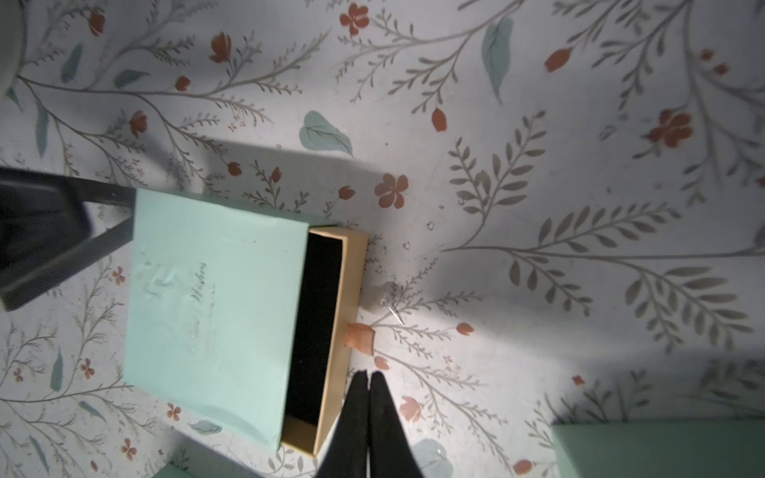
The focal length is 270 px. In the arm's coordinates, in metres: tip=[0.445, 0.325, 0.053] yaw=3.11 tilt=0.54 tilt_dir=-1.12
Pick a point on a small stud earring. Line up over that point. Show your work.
Small stud earring: at (391, 307)
Where the gripper would land: (394, 344)
Offset right in the picture ≈ -0.002 m
Offset up in the picture ≈ 0.017 m
Picture right, in the arm's axes = (cos(yaw), sin(yaw)) = (cos(3.11), sin(3.11)) = (-1.000, 0.032)
Picture up, in the arm's axes = (-sin(yaw), cos(yaw)) = (-0.032, -1.000)
Move = offset right × picture right + offset up × picture up = -0.002 × (-1.000, 0.032) + 0.017 × (-0.032, -1.000) = (0.001, -0.017) m
New position = tip + move = (0.445, 0.325) + (0.001, -0.017) = (0.446, 0.308) m
Distance to move = √(0.001² + (-0.017)²) = 0.017 m
Lined up to begin with (within 0.02 m)? 0.017 < 0.02, so yes
